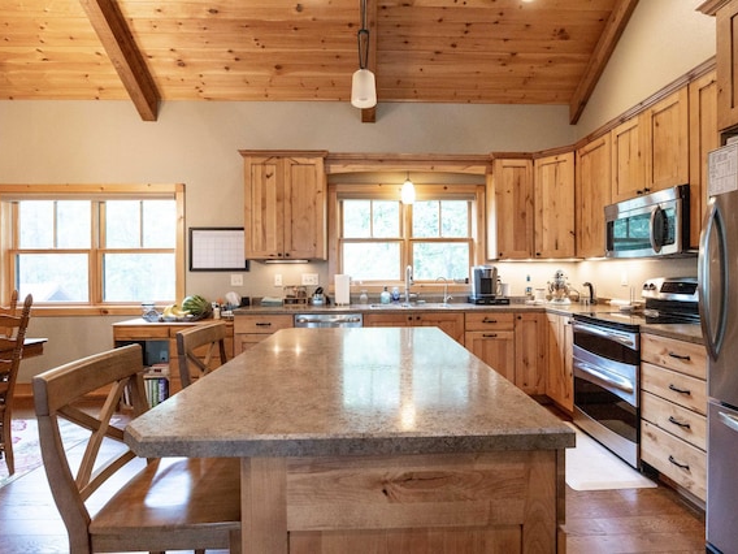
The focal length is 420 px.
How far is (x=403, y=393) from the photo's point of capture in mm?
1011

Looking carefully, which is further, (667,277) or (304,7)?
(304,7)

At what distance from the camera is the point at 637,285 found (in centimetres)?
335

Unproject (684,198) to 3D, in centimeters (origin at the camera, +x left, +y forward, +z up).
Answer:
(-192, 248, 48)

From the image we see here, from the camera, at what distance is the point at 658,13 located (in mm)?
3140

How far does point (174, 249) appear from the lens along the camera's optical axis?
4301mm

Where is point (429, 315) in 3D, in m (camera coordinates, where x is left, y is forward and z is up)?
(-0.54, 3.66, -0.34)

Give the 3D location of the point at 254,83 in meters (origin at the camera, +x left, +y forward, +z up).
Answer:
(1.12, 4.10, 1.89)

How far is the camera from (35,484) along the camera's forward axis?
2.48m

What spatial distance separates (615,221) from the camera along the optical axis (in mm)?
3167

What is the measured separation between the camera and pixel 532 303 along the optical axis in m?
4.08

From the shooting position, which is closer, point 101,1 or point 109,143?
point 101,1

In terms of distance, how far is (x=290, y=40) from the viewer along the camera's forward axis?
3.71 metres

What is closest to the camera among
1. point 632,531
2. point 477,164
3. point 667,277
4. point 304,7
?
point 632,531

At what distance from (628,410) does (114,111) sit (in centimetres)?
512

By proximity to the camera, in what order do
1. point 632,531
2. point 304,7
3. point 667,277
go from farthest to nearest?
point 304,7 → point 667,277 → point 632,531

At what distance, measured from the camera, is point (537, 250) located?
394cm

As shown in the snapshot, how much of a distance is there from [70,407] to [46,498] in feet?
5.92

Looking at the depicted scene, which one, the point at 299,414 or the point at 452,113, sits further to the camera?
the point at 452,113

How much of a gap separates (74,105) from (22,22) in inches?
29.9

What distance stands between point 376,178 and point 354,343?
2.90 meters

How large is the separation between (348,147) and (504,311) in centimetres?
223

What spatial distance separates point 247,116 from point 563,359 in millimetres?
3756
